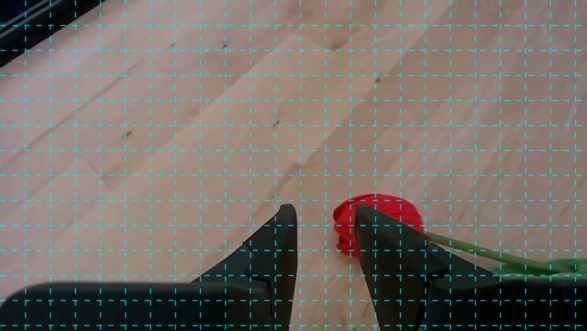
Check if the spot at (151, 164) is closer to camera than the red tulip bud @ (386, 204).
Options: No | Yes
No
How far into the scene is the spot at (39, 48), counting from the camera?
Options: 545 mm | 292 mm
292 mm
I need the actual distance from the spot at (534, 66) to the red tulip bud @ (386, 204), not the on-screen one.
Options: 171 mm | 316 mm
171 mm
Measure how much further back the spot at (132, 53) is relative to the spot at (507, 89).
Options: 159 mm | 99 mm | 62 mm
62 mm
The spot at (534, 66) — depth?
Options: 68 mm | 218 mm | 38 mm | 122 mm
218 mm
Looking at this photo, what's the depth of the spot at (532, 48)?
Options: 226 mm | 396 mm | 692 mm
226 mm
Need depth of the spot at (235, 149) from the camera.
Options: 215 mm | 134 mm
215 mm
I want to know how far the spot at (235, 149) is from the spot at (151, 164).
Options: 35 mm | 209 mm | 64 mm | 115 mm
64 mm
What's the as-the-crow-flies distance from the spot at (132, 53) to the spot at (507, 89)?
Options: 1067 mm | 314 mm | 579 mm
314 mm
